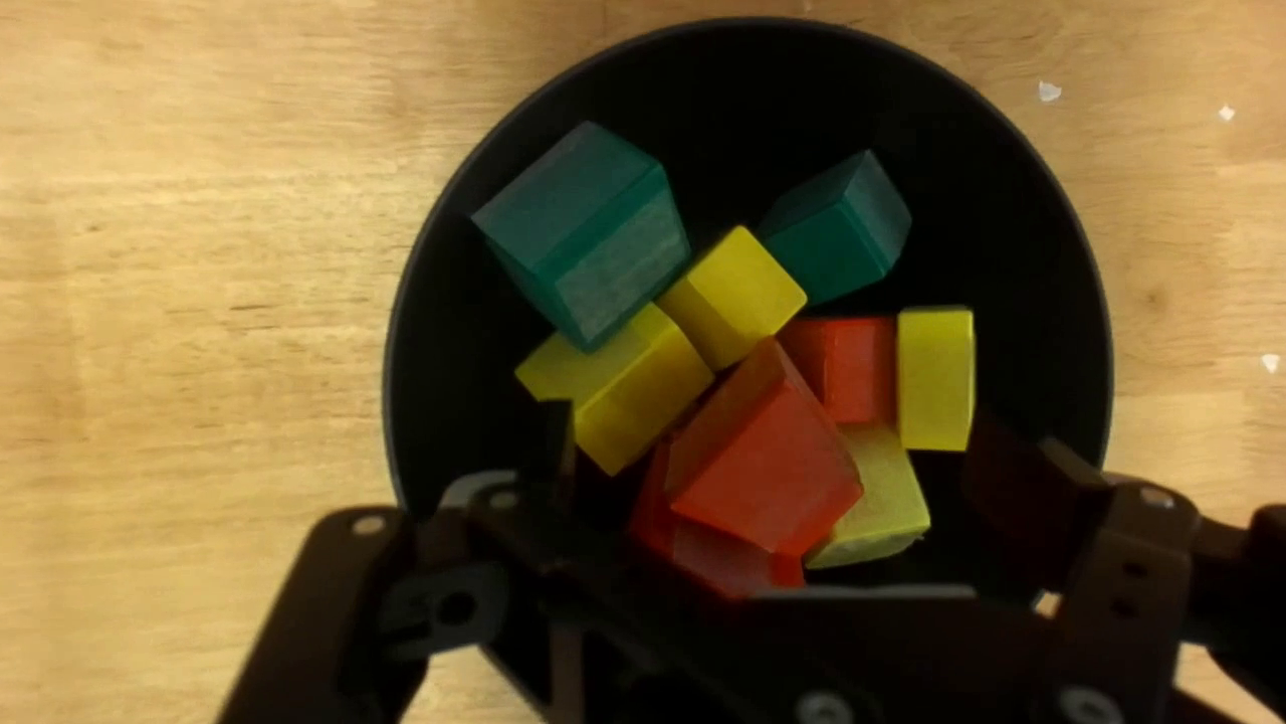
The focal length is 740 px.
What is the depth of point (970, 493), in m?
0.16
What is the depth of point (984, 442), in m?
0.15
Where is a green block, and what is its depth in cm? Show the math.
Location: (583, 227)
Endpoints: (534, 163), (651, 298)
Size in the image = √((651 - 534)² + (298 - 163)²) = 179 px
Actual size ≈ 4.4 cm
Distance from the camera = focal length × actual size / size in the image = 740 × 4.4 / 179 = 18.2 cm
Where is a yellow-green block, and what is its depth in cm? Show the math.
Location: (881, 524)
Endpoints: (862, 561), (896, 434)
Size in the image = √((896 - 862)² + (561 - 434)²) = 131 px
Actual size ≈ 3.7 cm
Distance from the camera = focal length × actual size / size in the image = 740 × 3.7 / 131 = 20.9 cm
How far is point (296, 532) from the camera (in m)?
0.23
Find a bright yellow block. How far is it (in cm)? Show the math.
Location: (734, 300)
Endpoints: (688, 337), (776, 262)
Size in the image = √((776 - 688)² + (337 - 262)²) = 116 px
Actual size ≈ 3.1 cm
Distance from the camera = focal length × actual size / size in the image = 740 × 3.1 / 116 = 19.8 cm
